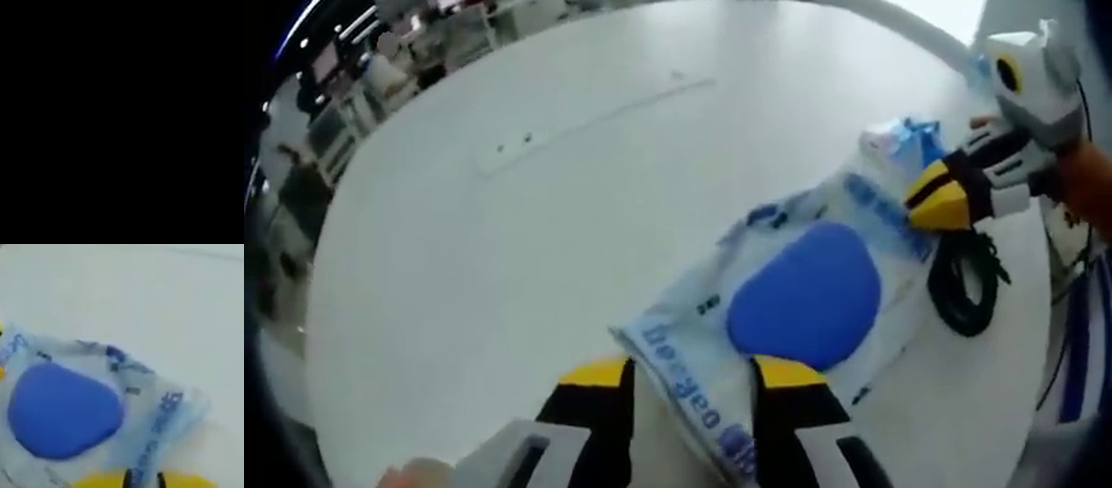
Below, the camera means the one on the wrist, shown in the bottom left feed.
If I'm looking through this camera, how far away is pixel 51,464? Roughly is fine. 16 centimeters
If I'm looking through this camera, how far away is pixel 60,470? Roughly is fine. 16 centimeters
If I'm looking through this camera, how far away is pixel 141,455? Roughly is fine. 14 centimeters
